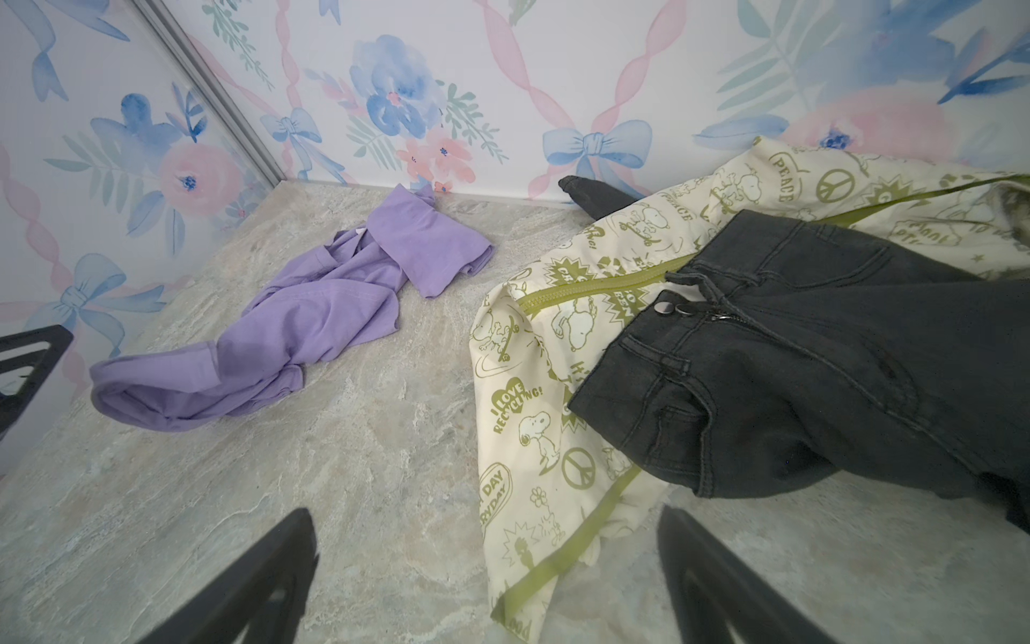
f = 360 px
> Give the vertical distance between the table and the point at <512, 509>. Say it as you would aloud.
three centimetres
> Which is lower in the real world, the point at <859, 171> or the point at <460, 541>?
the point at <460, 541>
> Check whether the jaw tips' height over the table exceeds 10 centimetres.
yes
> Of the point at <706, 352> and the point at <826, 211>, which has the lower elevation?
the point at <826, 211>
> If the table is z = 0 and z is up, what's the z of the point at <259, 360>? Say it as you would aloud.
five centimetres
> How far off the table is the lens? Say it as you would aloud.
thirty-seven centimetres
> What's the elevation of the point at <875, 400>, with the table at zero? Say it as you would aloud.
ten centimetres
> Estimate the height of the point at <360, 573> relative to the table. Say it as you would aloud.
zero centimetres
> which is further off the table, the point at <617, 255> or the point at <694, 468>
the point at <617, 255>
